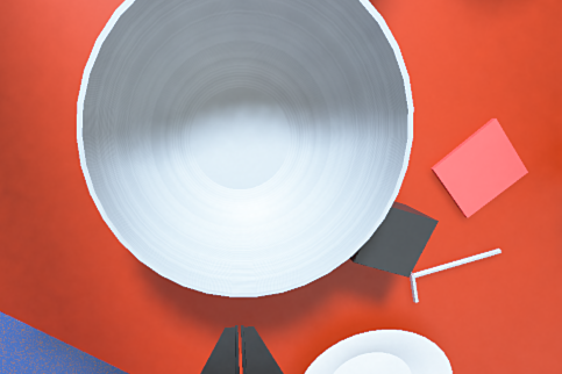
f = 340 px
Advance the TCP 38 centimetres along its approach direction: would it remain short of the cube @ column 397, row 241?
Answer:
no
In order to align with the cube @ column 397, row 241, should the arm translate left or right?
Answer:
right
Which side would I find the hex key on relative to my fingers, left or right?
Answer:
right
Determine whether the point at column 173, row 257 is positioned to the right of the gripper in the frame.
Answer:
no
